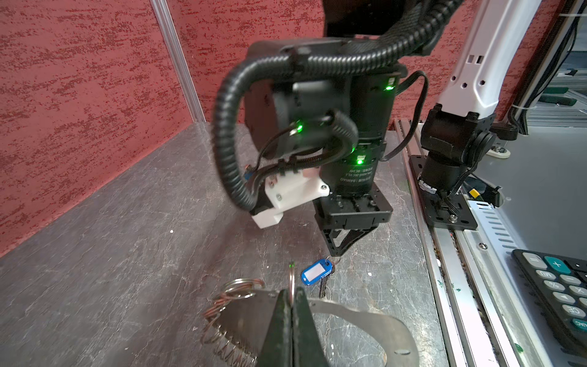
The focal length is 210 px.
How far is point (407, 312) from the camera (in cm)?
25.1
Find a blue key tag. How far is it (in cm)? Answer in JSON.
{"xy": [321, 268], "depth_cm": 30.0}
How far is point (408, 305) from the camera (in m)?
0.26
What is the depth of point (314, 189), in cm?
20.8
